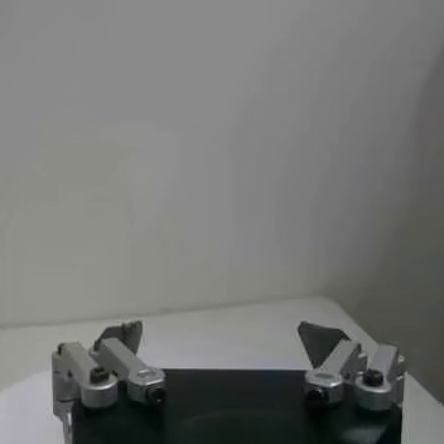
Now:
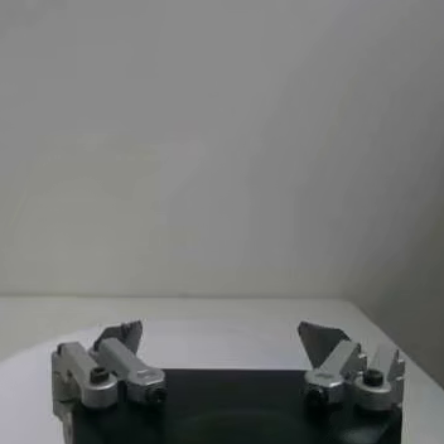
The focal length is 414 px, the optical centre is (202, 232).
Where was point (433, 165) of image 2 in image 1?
[398, 156]
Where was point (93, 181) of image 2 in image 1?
[62, 206]
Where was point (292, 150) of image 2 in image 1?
[257, 155]
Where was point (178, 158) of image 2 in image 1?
[145, 174]
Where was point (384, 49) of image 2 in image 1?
[337, 46]
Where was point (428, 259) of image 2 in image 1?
[403, 248]
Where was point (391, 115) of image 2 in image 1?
[352, 110]
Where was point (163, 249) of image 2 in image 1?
[140, 266]
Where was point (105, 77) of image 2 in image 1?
[62, 101]
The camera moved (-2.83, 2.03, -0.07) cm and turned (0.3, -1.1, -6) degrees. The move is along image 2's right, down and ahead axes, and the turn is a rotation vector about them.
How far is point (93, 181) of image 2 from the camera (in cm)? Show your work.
Same point in image 1: (62, 206)
Lens distortion: small
Without the rotation = (62, 206) rotated by (-0.3, 1.1, 6) degrees = (74, 194)
Parallax in x = 74 - 93 = -19 px
Pixels from centre = 74 - 202 = -128 px
Depth = (focal length × move right - pixels from centre × move ahead) / parallax = (414 × (-2.83) - (-128) × (-0.07)) / (-19) = (-1171.62 - 8.96) / (-19) = -1180.58 / (-19) = 62.1 cm
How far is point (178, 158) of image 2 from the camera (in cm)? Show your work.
Same point in image 1: (145, 174)
Lens distortion: small
Without the rotation = (145, 174) rotated by (-0.3, 1.1, 6) degrees = (159, 171)
Parallax in x = 159 - 178 = -19 px
Pixels from centre = 159 - 202 = -43 px
Depth = (focal length × move right - pixels from centre × move ahead) / parallax = (414 × (-2.83) - (-43) × (-0.07)) / (-19) = (-1171.62 - 3.01) / (-19) = -1174.63 / (-19) = 61.8 cm
